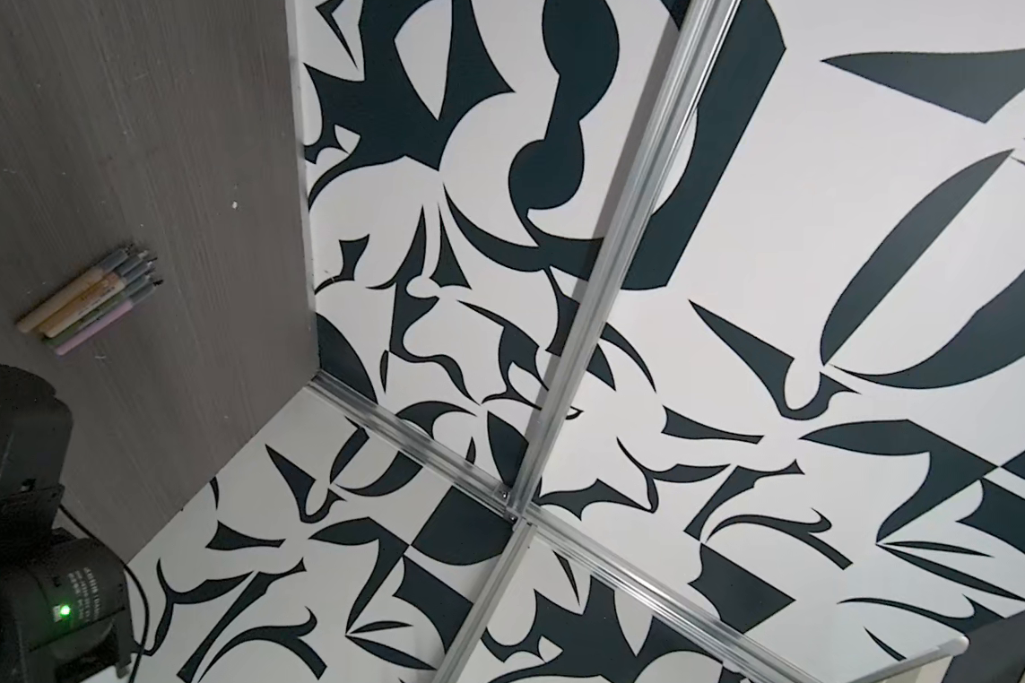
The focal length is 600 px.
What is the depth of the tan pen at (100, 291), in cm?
53.3
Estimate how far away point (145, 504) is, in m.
0.80
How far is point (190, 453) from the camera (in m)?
0.84
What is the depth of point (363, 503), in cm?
100.1
